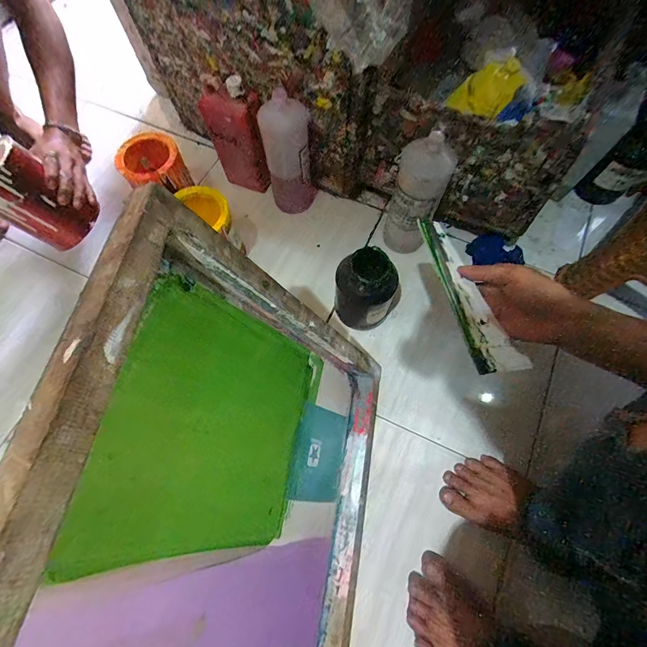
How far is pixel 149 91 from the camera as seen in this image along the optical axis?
2.725 feet

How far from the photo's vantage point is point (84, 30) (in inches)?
35.17

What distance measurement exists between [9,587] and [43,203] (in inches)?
20.88

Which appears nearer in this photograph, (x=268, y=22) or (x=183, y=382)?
(x=183, y=382)

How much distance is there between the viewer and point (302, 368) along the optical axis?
452 millimetres

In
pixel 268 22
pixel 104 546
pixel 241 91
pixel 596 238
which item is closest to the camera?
pixel 104 546

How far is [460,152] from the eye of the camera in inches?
21.25

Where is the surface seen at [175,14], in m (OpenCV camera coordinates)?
(-0.227, -0.475, 0.526)

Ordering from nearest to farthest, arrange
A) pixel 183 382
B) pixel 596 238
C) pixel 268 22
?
pixel 183 382, pixel 268 22, pixel 596 238

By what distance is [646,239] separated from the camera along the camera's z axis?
0.497 m

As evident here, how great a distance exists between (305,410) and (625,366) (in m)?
0.366

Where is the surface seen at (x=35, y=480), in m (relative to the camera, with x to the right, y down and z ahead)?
(-0.148, 0.081, 0.176)

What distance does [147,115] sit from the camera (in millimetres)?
835

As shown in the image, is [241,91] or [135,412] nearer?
[135,412]

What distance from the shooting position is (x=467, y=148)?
532 millimetres

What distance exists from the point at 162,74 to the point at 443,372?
78.4 cm

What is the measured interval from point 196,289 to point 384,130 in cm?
45.3

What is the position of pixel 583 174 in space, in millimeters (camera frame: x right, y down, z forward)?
(512, -293, 674)

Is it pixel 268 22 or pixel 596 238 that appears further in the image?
pixel 596 238

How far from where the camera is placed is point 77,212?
0.542 metres

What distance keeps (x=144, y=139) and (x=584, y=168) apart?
32.28 inches

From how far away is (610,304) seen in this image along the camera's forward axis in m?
0.654

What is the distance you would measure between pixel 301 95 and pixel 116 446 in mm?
558
